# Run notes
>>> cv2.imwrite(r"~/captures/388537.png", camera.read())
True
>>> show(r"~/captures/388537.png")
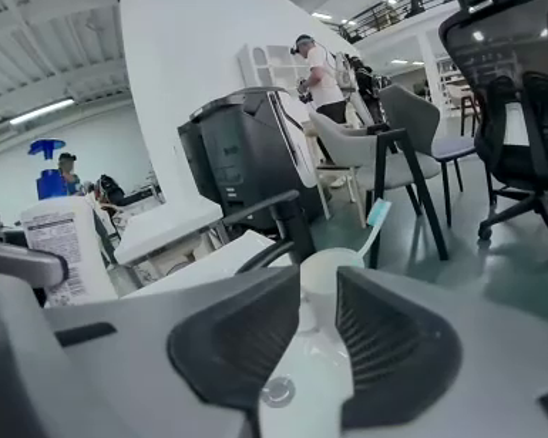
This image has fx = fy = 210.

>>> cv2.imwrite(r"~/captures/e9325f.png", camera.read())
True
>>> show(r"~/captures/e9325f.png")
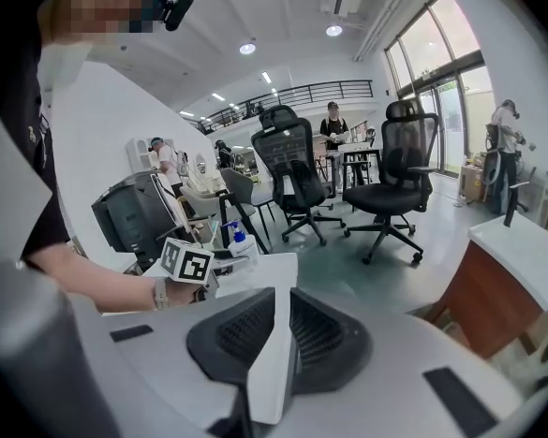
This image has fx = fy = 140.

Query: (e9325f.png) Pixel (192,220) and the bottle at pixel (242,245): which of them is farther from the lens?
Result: Pixel (192,220)
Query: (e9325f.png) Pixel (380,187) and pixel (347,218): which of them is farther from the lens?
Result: Pixel (347,218)
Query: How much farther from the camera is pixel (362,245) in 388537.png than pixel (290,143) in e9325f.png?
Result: 24 cm
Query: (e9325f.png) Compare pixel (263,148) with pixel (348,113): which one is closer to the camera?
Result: Pixel (263,148)
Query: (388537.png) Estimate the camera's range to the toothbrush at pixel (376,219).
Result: ~22 cm
